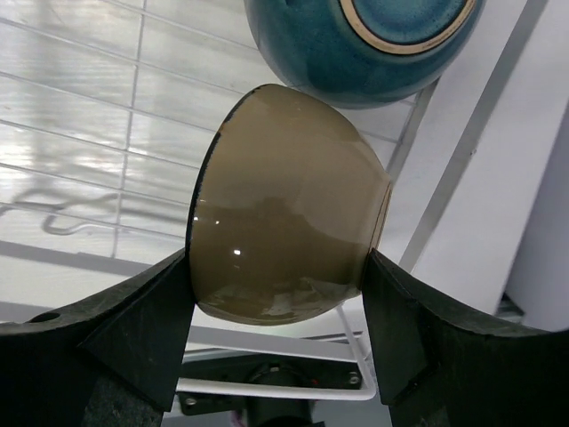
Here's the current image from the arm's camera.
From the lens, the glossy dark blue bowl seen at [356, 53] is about 148 mm away.
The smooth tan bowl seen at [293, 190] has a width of 71 mm.
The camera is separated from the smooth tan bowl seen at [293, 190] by 121 mm.
